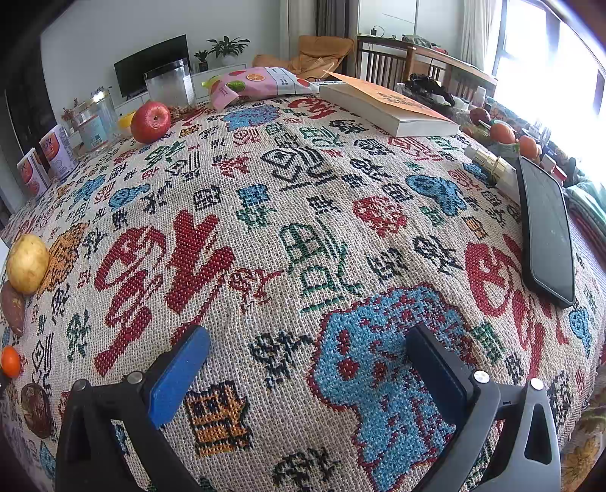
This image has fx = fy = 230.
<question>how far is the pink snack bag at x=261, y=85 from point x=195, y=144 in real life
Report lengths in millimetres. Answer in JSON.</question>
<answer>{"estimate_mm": 179}</answer>
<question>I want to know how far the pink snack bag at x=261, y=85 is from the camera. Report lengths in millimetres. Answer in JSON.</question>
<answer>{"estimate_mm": 314}</answer>
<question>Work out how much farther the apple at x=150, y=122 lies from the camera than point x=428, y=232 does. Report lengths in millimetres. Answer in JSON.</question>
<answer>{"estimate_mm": 83}</answer>
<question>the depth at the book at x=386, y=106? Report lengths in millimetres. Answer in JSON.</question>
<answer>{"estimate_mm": 248}</answer>
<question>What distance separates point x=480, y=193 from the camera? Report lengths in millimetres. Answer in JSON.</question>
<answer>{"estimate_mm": 187}</answer>
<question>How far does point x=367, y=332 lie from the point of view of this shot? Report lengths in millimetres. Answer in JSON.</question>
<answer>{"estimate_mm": 113}</answer>
